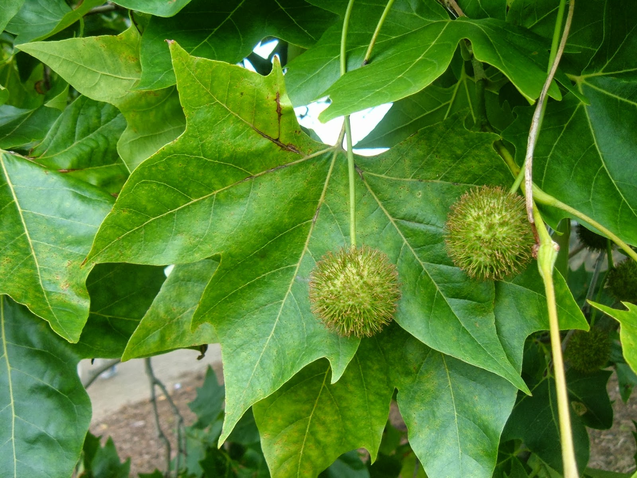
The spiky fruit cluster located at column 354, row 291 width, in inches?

1.2 inches

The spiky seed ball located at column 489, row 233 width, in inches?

1.2 inches

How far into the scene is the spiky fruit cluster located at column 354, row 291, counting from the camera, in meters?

0.266 meters

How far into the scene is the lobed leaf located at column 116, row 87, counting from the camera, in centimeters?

31.4 centimeters

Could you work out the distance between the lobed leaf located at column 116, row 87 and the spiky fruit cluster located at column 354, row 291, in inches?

4.9 inches

